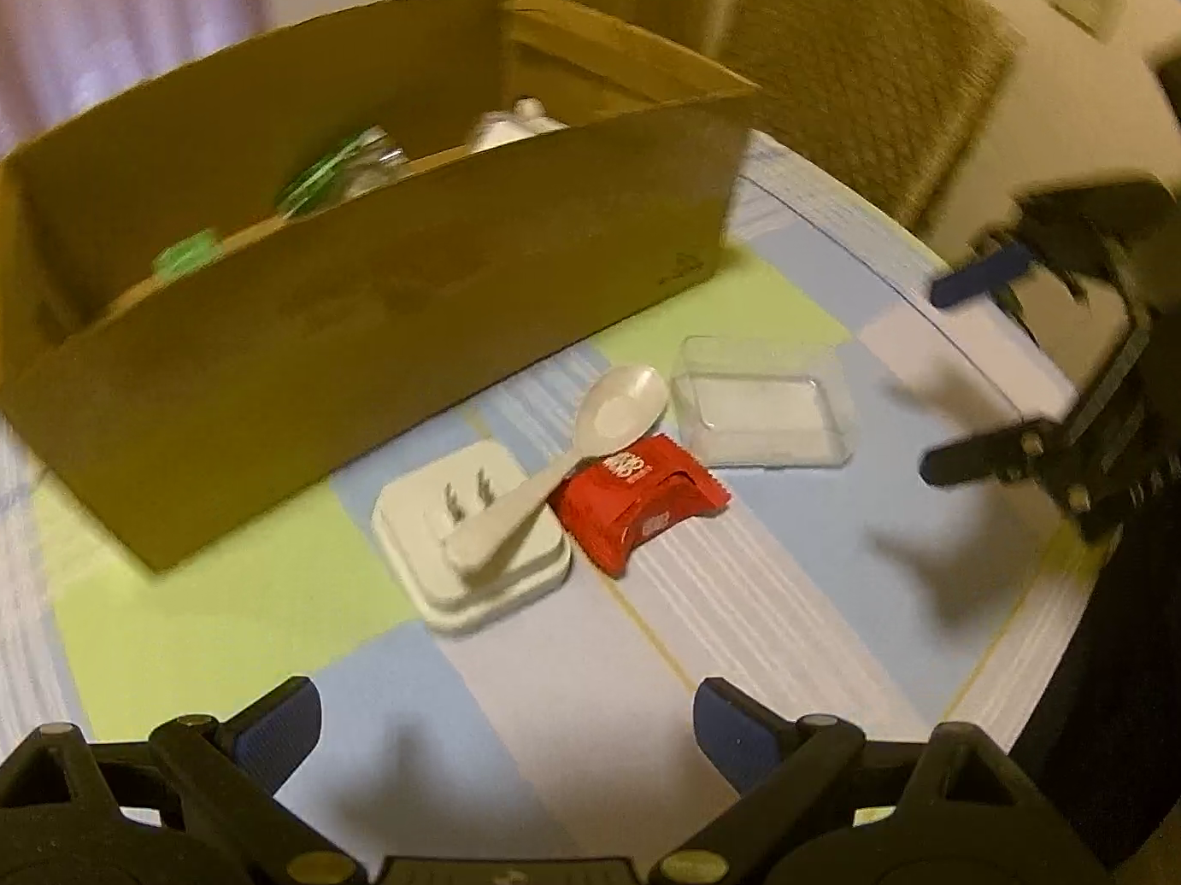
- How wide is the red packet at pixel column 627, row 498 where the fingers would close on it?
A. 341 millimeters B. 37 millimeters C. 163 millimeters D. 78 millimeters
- B
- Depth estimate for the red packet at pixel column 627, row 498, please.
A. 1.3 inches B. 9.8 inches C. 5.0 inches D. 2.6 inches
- B
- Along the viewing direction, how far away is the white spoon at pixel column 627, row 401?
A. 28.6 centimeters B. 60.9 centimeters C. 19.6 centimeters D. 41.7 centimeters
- A
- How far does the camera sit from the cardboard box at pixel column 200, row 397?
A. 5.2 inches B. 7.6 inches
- B
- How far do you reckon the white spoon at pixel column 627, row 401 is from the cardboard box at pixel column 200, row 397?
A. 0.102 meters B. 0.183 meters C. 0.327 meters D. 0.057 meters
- B
